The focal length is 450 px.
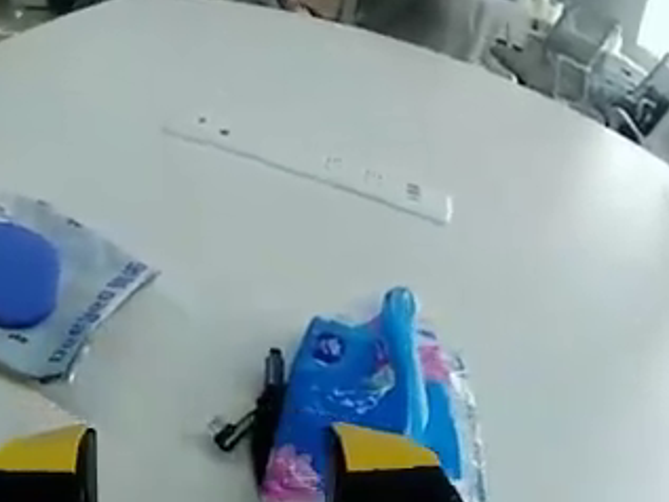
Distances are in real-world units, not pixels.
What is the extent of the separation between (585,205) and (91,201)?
55.7 cm

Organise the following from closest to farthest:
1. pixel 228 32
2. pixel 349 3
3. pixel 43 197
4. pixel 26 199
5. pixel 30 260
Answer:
pixel 30 260 < pixel 26 199 < pixel 43 197 < pixel 228 32 < pixel 349 3

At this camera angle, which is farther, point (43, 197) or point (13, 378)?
point (43, 197)

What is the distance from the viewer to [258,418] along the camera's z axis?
0.213m

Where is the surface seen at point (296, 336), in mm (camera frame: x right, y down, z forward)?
(-22, 52, 272)

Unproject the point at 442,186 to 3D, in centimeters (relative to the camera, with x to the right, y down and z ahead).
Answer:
(11.2, -6.3, 44.5)

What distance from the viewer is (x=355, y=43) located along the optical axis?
772mm

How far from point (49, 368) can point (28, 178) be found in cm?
21.1

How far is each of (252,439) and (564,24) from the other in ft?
9.512

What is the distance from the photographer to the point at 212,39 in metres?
0.650

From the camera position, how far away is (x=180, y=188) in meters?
0.349

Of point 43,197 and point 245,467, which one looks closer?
point 245,467

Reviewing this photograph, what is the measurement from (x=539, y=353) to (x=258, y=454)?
0.727ft

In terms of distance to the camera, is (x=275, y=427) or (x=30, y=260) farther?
(x=30, y=260)

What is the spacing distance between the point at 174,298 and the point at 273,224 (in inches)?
4.13

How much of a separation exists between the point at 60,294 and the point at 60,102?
1.010ft

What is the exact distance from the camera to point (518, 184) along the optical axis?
49.5cm

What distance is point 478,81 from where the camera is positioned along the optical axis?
0.769 meters

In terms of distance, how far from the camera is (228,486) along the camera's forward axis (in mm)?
194

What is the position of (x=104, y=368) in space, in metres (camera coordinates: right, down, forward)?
(-0.125, 0.067, 0.219)

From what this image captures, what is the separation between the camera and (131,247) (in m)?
0.290

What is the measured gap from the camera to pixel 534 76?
2154mm

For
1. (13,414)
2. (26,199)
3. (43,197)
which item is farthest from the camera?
(43,197)
